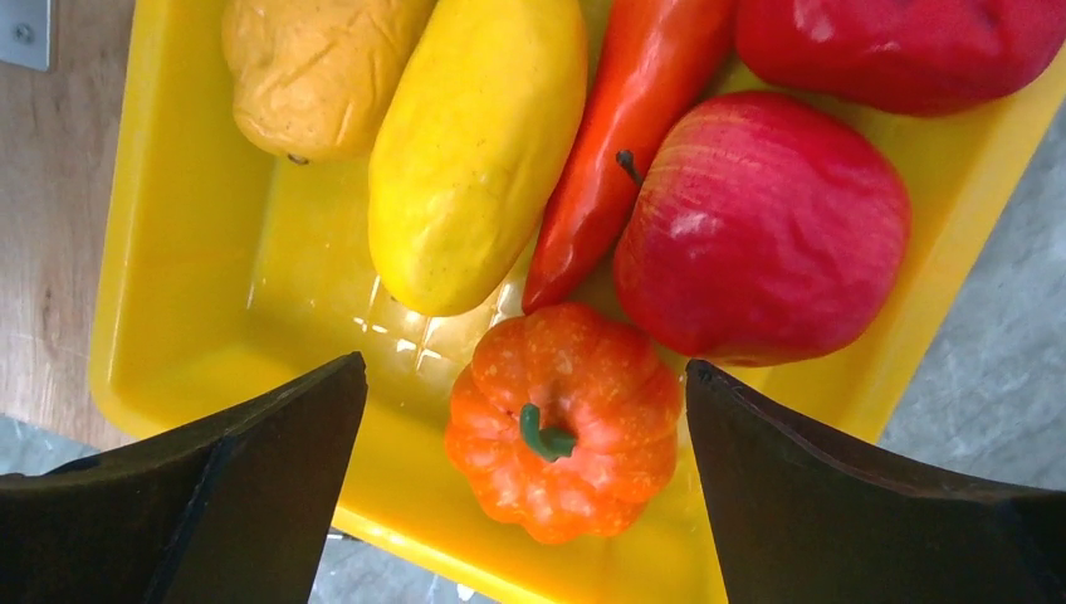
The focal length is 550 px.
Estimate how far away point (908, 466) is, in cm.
7.6
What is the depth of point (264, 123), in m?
0.170
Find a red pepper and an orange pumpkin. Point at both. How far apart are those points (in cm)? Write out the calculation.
Red pepper: pixel (668, 43), depth ≈ 15.8 cm
Orange pumpkin: pixel (561, 434), depth ≈ 16.3 cm
Offset in the image plane ≈ 11.9 cm
Depth offset = 16.3 - 15.8 = 0.5 cm
Distance = √(offset in the image plane² + depth offset²) = √(11.9² + 0.5²) = 11.9 cm
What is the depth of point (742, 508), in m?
0.105
